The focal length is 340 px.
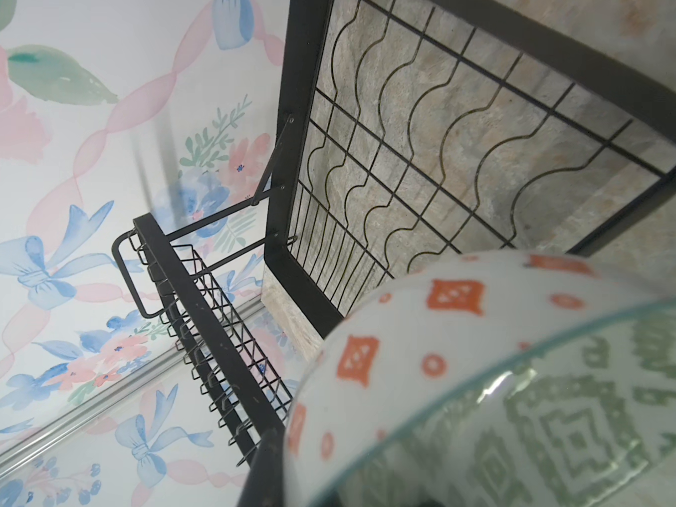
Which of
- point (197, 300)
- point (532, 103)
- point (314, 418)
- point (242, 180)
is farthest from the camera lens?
point (242, 180)

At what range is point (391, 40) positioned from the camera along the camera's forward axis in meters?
0.293

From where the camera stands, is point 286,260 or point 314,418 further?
point 286,260

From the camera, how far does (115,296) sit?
50.8 centimetres

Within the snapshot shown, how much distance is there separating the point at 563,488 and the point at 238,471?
2.369ft

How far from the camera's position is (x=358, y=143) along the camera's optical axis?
36.5cm

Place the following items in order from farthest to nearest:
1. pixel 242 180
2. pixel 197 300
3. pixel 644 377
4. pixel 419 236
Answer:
pixel 242 180 > pixel 419 236 > pixel 197 300 > pixel 644 377

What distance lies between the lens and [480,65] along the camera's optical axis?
257 millimetres

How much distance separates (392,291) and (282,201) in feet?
1.368

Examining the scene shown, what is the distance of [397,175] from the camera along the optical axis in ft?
1.134

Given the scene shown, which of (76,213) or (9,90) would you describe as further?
(76,213)

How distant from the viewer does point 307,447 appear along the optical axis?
0.066m

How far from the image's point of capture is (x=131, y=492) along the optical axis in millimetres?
606

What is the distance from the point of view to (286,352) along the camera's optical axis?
2.754 ft

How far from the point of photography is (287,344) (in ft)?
2.789

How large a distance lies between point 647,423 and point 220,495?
0.756 meters

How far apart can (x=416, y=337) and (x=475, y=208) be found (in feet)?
0.860

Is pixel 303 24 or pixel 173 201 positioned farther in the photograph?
pixel 173 201

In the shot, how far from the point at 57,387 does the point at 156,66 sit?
1.904ft

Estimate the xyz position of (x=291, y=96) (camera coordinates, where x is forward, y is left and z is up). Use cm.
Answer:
(35.8, 5.3, 15.7)

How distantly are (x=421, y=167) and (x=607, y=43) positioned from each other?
135mm

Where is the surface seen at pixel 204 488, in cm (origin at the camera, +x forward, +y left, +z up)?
(64.5, 27.3, -45.0)

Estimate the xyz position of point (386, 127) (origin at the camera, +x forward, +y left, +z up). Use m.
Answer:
(0.332, -0.043, 0.112)
